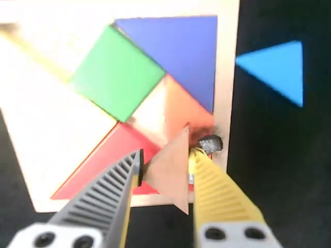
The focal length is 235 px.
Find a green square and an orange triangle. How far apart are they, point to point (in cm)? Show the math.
Green square: at (116, 71), depth ≈ 11.9 cm
Orange triangle: at (183, 111), depth ≈ 12.6 cm
Difference across the image ≈ 3.9 cm
Depth difference = 12.6 - 11.9 = 0.7 cm
Straight-line distance = √(difference across the image² + depth difference²) = √(3.9² + 0.7²) = 4.0 cm
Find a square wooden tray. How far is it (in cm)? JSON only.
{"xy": [226, 77], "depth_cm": 11.8}
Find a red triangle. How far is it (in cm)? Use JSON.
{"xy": [106, 161], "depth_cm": 13.6}
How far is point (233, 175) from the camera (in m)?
0.148
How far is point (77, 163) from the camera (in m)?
0.136
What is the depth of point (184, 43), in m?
0.110
